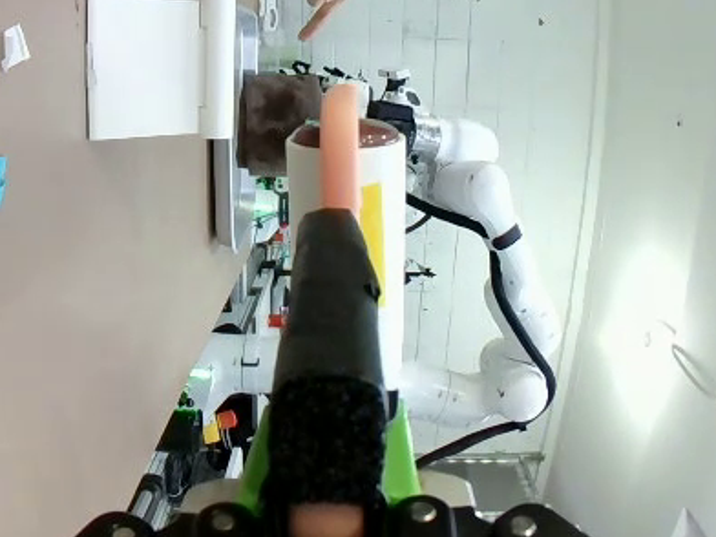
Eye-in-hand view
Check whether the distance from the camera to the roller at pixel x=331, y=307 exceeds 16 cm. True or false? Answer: false
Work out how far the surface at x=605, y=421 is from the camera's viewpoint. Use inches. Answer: Depth: 144.4 in.
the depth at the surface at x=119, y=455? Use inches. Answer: Somewhere near 20.9 in.
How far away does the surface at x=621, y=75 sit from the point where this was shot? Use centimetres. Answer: It's roughly 349.9 cm from the lens.
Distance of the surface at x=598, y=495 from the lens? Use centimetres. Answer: Approximately 364.2 cm.
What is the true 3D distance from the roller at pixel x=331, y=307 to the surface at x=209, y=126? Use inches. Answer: Looks like 15.3 in.
